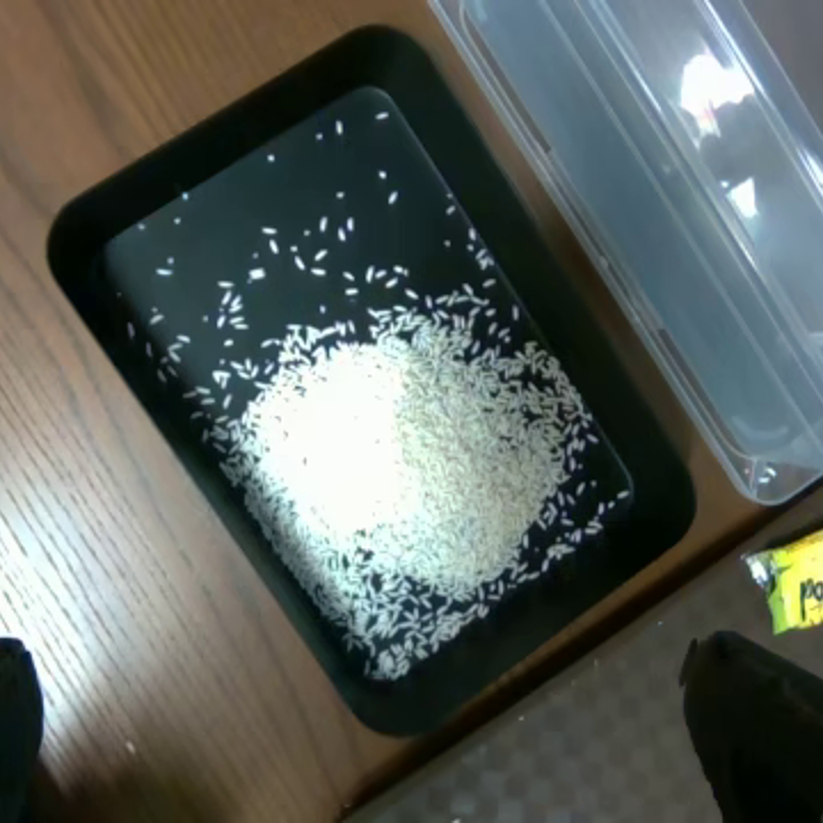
Give me the side offset to the black tray seen at column 369, row 69, measured from the fingertips. (in cm) Positive means right. 0.5
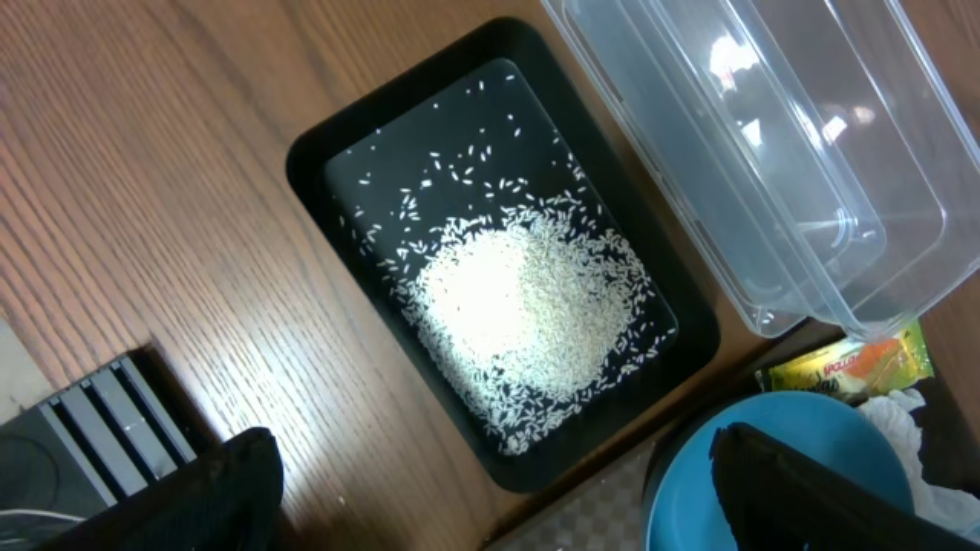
Give me the side offset to the black tray seen at column 506, row 39, measured from the fingertips. (in cm) Use signs: + is right. 0.8
